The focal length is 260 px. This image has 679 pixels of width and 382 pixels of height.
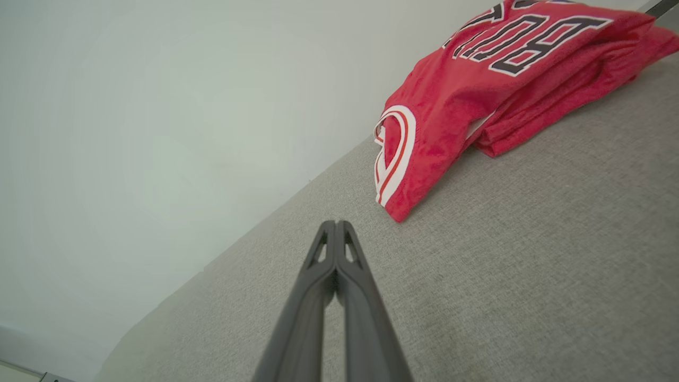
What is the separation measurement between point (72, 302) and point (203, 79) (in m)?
0.871

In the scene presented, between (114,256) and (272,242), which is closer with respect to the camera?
(272,242)

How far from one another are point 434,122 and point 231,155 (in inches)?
22.62

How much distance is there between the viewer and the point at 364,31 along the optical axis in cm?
57.7

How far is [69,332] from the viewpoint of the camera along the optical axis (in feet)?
2.858

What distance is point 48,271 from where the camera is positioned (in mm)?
739

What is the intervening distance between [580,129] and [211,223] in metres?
0.794

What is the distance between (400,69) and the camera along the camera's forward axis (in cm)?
62.3

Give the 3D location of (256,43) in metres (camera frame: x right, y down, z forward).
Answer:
(-0.178, -0.318, 0.561)

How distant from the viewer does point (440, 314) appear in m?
0.158

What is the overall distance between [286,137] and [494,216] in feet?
1.844

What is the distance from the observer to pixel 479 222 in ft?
0.601

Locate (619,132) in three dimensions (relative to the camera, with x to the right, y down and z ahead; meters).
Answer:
(0.187, -0.038, 0.165)

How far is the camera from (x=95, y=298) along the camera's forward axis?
82.5cm

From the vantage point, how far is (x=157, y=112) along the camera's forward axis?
593mm

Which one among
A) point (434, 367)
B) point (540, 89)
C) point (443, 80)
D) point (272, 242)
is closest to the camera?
point (434, 367)

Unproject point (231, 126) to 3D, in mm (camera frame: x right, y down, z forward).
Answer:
(-261, -155, 633)

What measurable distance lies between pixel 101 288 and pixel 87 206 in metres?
0.324

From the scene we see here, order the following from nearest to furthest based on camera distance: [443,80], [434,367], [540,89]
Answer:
[434,367] → [540,89] → [443,80]

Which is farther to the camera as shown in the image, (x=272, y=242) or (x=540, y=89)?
(x=272, y=242)

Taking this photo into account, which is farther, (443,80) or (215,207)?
(215,207)

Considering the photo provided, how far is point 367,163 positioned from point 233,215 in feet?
1.747

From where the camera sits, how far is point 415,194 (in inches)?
8.48
